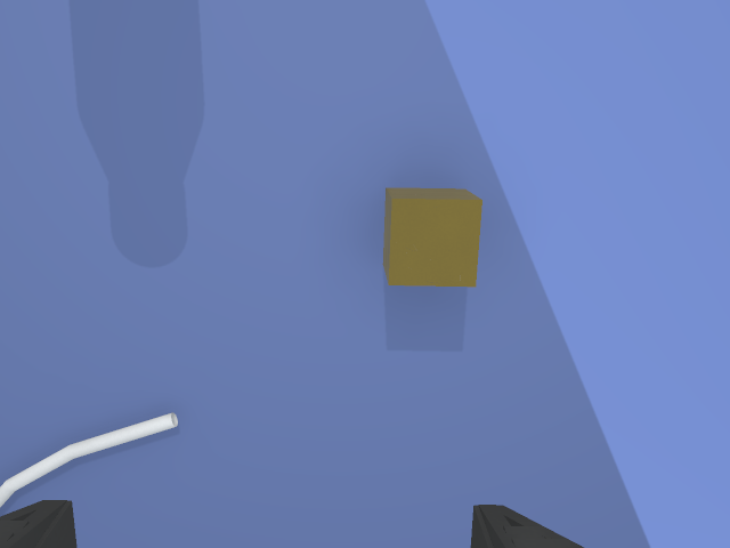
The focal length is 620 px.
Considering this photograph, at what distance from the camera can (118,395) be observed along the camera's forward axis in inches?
11.24

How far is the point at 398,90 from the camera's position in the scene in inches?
10.06

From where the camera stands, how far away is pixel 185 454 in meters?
0.29

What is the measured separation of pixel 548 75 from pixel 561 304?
0.10 meters

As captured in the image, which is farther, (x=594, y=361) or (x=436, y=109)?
(x=594, y=361)

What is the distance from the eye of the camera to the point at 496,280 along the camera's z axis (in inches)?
10.94

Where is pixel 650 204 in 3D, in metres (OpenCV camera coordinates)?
(0.122, -0.030, 0.272)

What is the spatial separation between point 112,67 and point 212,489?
0.20m

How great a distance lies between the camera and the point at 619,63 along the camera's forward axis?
0.841ft

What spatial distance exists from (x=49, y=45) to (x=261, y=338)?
15.2 centimetres

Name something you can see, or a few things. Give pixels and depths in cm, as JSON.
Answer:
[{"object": "block", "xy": [431, 236], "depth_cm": 23.7}]

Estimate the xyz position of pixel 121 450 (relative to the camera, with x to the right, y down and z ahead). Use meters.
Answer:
(-0.118, 0.085, 0.293)

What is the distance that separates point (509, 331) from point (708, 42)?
0.14m

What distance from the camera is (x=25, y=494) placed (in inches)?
11.70

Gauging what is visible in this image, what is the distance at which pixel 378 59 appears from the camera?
0.827 feet

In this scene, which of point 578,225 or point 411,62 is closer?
point 411,62

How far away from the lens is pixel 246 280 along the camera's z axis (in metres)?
0.27
